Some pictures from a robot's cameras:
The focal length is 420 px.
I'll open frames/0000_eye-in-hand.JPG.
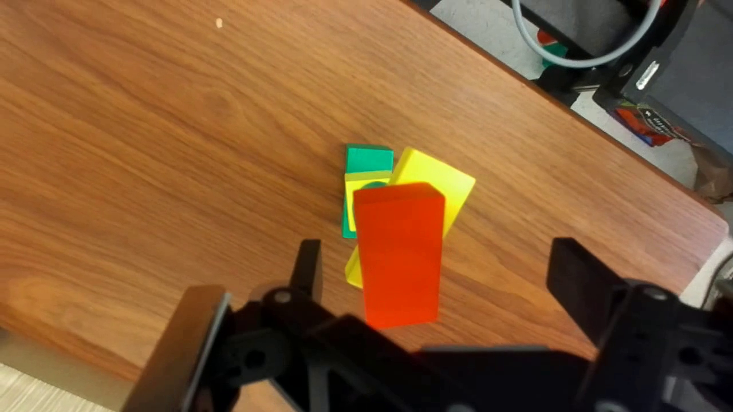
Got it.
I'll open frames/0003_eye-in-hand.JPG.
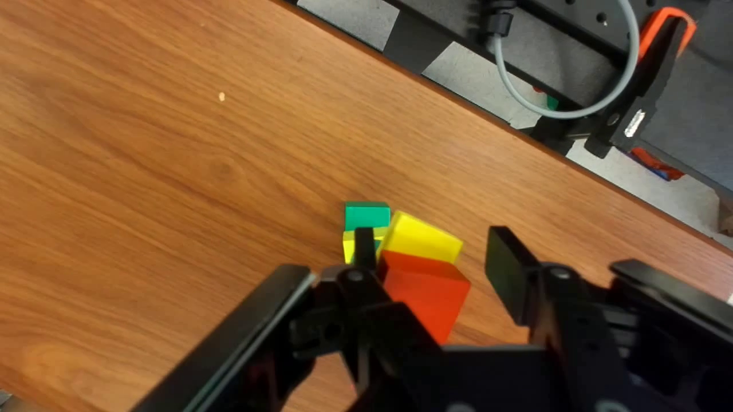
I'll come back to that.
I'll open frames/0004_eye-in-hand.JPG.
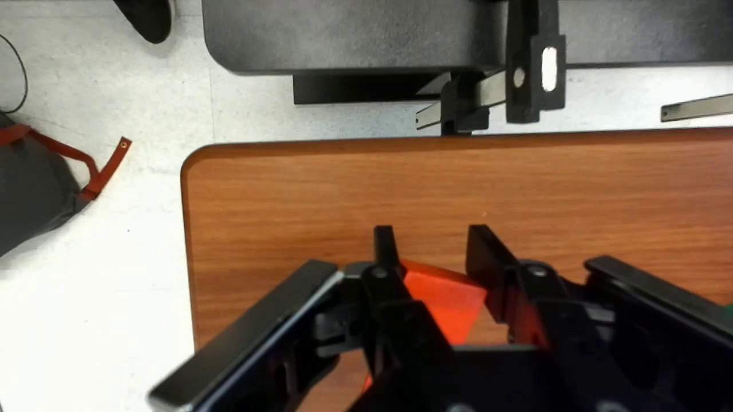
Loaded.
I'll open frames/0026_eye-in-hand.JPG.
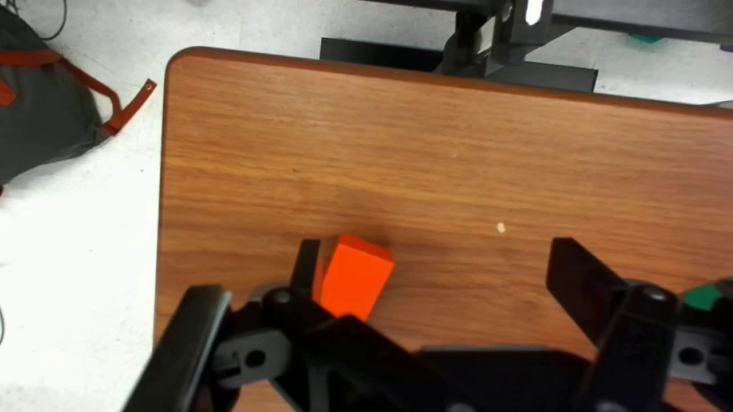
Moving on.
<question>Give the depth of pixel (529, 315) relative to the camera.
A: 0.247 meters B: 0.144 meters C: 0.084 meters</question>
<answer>A: 0.247 meters</answer>
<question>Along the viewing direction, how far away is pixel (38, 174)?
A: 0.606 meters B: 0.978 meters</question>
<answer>B: 0.978 meters</answer>
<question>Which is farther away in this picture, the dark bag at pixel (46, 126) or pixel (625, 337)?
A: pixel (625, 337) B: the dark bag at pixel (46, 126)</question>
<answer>B: the dark bag at pixel (46, 126)</answer>
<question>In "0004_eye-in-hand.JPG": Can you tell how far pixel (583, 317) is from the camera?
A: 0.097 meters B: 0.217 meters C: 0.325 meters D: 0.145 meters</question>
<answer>A: 0.097 meters</answer>
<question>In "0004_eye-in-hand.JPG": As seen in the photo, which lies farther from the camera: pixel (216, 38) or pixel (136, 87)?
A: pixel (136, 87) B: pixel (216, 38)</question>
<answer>A: pixel (136, 87)</answer>
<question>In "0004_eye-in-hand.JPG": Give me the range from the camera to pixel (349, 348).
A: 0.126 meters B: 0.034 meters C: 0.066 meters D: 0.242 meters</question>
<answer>A: 0.126 meters</answer>
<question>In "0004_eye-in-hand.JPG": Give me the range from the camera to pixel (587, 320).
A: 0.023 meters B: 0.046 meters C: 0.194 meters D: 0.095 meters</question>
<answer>D: 0.095 meters</answer>
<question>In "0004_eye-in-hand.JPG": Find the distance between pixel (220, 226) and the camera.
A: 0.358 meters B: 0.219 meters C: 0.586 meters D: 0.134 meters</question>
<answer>B: 0.219 meters</answer>
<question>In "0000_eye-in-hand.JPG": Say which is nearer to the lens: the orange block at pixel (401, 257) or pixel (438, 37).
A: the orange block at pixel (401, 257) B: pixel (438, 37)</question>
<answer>A: the orange block at pixel (401, 257)</answer>
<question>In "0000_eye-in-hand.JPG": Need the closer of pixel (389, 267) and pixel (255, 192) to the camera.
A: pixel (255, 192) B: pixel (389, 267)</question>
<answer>B: pixel (389, 267)</answer>
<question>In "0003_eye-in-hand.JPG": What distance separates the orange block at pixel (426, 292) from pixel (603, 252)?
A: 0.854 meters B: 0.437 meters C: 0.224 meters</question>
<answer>C: 0.224 meters</answer>
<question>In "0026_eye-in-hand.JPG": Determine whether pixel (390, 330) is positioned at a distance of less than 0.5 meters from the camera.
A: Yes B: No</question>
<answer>A: Yes</answer>
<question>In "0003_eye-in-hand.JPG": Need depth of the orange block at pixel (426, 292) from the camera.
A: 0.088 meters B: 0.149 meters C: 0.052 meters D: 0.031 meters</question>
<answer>B: 0.149 meters</answer>
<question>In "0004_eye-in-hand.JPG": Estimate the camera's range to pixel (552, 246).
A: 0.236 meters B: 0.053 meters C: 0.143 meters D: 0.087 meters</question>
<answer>A: 0.236 meters</answer>
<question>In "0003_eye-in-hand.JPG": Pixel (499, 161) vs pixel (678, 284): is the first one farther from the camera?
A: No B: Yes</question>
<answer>B: Yes</answer>
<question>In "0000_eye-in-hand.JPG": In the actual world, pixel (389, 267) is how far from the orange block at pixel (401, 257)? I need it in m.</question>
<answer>0.005 meters.</answer>
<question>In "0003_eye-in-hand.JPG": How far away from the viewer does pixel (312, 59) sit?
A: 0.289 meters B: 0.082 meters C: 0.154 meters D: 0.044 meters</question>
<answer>A: 0.289 meters</answer>
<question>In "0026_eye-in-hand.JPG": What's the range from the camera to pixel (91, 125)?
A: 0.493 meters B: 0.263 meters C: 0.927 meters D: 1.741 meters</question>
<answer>C: 0.927 meters</answer>
